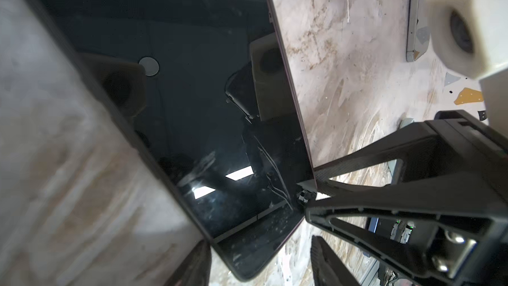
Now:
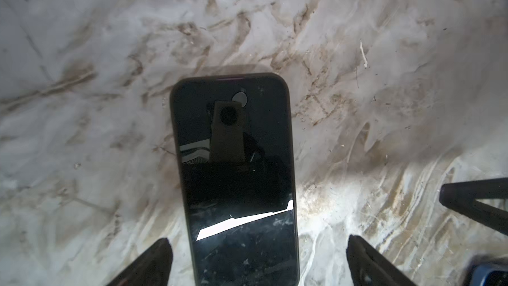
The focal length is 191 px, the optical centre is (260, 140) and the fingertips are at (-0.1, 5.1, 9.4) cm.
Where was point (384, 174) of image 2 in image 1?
[345, 131]
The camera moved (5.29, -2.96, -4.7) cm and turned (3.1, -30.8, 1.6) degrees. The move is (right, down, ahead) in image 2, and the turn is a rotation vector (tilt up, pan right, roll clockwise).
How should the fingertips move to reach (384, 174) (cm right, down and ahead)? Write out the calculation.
In image 1: (345, 131)
Lens distortion: small
With the camera's turn undone = (345, 131) rotated by (-3.1, 30.8, -1.6) degrees = (530, 134)
Disparity in x = 530 - 384 = 146 px
Pixels from centre = 530 - 260 = 270 px
Depth = (focal length * move right - pixels from centre * move ahead) / disparity = (191 * 5.29 - 270 * (-4.7)) / 146 = (1010.39 - (-1269)) / 146 = 2279.39 / 146 = 15.6 cm
Right of the camera: about 10.2 cm
Down from the camera: about 2.6 cm
Offset = (right, down, depth) - fingertips = (10.2, 2.6, 15.6) - (-0.1, 5.1, 9.4) = (10.3, -2.5, 6.2) cm
Is that point where the fingertips would close? no
